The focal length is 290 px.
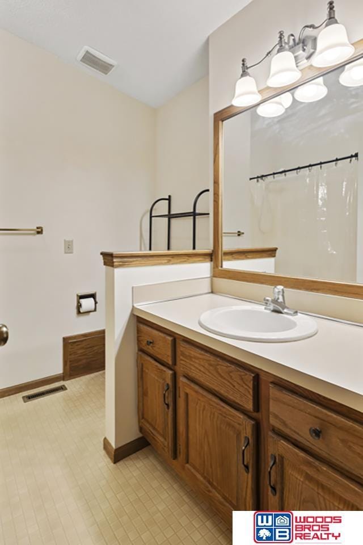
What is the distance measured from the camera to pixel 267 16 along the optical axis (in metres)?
1.48

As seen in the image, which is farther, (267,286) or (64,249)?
(64,249)

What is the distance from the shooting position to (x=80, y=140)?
94.0 inches

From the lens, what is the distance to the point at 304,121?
1345mm

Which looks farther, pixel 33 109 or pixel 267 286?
pixel 33 109

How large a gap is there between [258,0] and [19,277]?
2.24 metres

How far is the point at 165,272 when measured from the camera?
162 centimetres

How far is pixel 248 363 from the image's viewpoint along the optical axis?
0.92m

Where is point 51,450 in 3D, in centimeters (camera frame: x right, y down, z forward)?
(-72, 98, 163)

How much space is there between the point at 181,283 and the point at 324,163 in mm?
911

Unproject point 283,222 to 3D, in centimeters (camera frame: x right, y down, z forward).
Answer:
(51, -25, 148)

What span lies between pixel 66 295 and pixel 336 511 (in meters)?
2.16

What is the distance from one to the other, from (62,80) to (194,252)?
1.76 meters

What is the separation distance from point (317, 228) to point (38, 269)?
6.38 ft

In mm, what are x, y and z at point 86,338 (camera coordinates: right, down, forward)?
(-806, 556, 2498)

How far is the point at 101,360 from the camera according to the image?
259 centimetres

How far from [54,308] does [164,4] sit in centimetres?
211

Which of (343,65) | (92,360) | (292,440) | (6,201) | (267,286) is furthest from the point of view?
(92,360)

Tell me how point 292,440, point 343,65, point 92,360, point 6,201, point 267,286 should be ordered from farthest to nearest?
1. point 92,360
2. point 6,201
3. point 267,286
4. point 343,65
5. point 292,440

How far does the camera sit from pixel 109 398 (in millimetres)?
1557

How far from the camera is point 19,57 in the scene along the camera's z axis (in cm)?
207

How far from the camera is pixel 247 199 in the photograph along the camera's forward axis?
167cm

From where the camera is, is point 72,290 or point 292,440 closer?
point 292,440
